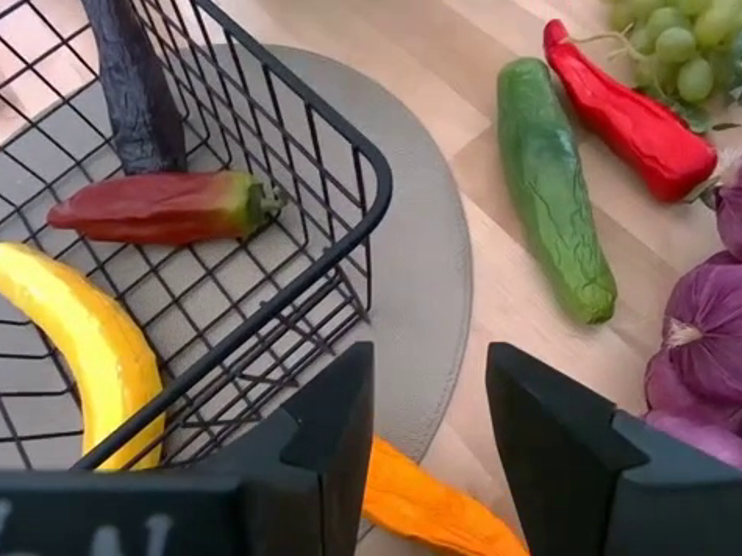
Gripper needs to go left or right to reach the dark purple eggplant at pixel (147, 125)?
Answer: Left, that's it.
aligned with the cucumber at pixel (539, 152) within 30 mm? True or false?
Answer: false
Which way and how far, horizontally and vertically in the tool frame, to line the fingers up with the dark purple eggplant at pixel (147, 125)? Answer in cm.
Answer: The gripper should go 15.1 cm left and 3.4 cm up.
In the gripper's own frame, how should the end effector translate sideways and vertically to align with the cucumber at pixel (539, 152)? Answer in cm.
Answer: The alignment correction needed for the cucumber at pixel (539, 152) in the tool frame is 6.6 cm right and 2.2 cm up.
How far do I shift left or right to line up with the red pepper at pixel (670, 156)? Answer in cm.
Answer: Roughly 13.1 cm right.
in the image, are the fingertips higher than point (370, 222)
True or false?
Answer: False.
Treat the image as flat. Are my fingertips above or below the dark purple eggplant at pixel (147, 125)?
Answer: The fingertips appear below the dark purple eggplant at pixel (147, 125) in the image.
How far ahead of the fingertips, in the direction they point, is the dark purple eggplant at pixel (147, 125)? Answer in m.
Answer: Approx. 0.204 m.
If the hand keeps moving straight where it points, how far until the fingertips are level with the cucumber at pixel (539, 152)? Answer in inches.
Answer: The cucumber at pixel (539, 152): 6.8 in.
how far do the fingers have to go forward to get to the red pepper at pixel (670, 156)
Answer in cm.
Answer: 16.5 cm ahead.
